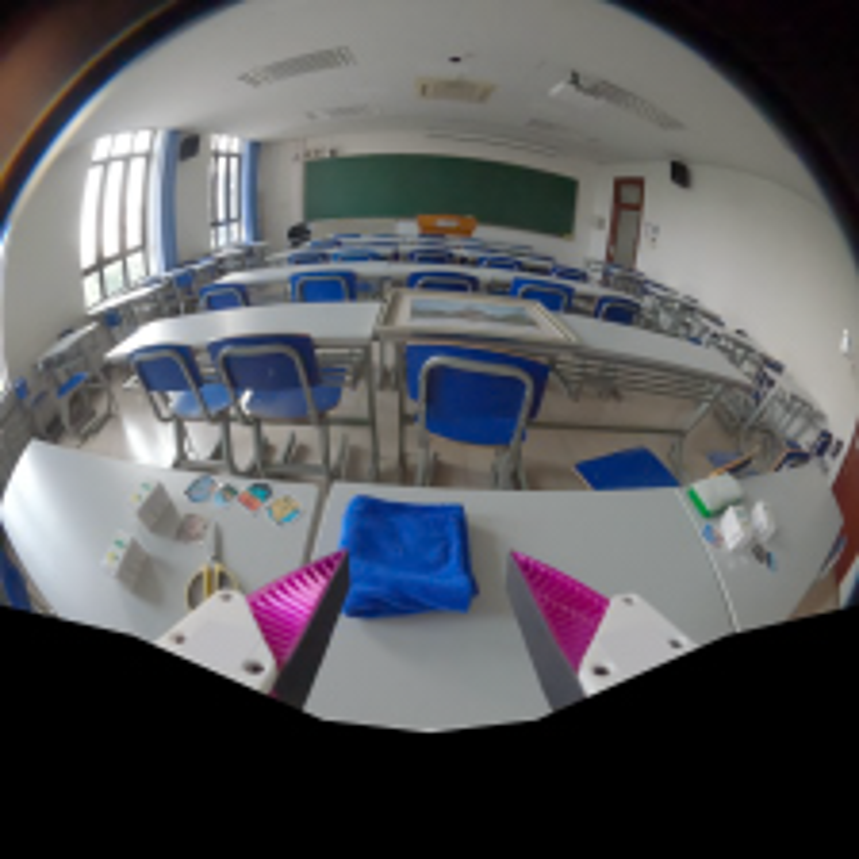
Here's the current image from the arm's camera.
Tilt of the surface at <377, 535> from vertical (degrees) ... 75 degrees
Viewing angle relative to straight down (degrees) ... 53 degrees
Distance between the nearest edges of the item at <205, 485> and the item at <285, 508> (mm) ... 109 mm
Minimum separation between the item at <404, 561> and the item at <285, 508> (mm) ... 88 mm
